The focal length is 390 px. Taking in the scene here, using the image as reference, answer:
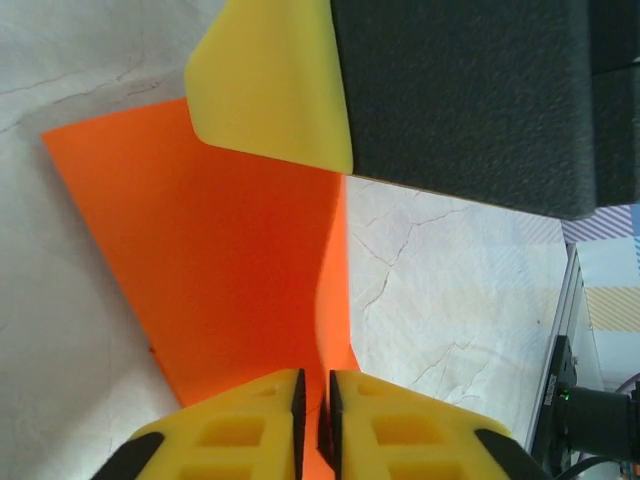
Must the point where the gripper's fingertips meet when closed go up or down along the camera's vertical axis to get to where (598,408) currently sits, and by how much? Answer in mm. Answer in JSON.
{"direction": "down", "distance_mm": 128}

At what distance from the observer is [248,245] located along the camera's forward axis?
12.8 centimetres

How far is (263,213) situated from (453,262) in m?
0.172

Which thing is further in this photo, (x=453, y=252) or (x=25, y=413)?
(x=453, y=252)

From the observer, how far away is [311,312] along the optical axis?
145mm

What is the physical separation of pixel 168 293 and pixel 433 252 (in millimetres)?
174

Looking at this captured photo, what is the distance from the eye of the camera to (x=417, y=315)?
0.717 feet

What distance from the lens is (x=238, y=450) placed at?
2.27 inches

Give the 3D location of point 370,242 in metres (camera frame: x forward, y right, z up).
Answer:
(0.190, 0.027, -0.001)

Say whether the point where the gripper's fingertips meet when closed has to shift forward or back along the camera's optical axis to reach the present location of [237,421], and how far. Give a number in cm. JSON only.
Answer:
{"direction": "back", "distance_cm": 2.4}

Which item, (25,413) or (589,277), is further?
(589,277)

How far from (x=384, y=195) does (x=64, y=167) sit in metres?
0.147

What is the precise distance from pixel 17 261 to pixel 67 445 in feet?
0.144

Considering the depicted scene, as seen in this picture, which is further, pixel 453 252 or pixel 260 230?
pixel 453 252

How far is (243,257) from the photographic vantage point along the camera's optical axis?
0.127 meters

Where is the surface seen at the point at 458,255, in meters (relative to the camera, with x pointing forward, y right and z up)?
(0.269, 0.099, -0.010)

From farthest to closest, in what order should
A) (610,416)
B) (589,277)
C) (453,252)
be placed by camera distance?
(589,277)
(610,416)
(453,252)

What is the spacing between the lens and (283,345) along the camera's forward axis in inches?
5.31

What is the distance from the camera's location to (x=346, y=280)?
0.173m

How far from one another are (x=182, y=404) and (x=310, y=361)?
0.048 meters

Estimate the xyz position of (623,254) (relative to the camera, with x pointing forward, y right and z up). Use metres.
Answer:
(0.596, 0.475, -0.020)

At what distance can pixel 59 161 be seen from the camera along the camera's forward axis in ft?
0.301

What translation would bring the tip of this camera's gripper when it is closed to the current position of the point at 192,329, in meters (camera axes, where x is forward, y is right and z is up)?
(0.020, -0.036, 0.010)

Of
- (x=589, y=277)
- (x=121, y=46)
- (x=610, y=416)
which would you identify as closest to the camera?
(x=121, y=46)

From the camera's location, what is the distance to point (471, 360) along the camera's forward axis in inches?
10.66

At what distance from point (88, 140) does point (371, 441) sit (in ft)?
0.303

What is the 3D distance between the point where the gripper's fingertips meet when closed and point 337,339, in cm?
7.3
